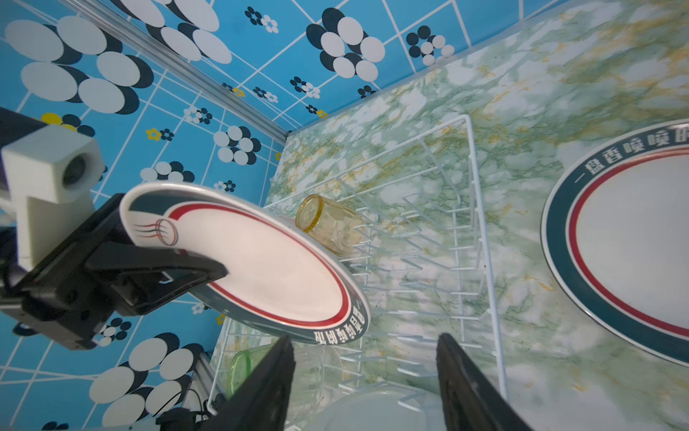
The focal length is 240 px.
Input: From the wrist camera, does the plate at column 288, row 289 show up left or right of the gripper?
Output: left
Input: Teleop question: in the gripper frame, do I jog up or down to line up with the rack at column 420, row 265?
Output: down
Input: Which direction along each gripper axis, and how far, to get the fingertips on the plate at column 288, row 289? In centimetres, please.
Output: left by 6.1, down by 5.9 and forward by 9.0
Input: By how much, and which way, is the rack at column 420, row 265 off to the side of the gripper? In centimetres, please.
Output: right by 8.5
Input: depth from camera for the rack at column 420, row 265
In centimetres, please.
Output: 35.2
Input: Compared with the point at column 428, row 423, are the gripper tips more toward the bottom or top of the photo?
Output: top
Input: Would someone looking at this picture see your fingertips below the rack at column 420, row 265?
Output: yes
